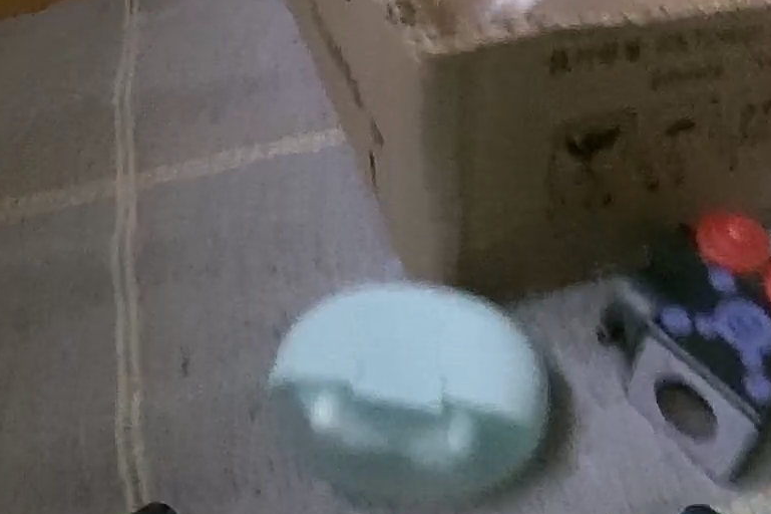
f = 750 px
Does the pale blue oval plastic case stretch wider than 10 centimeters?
No
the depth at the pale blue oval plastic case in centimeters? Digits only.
14.7
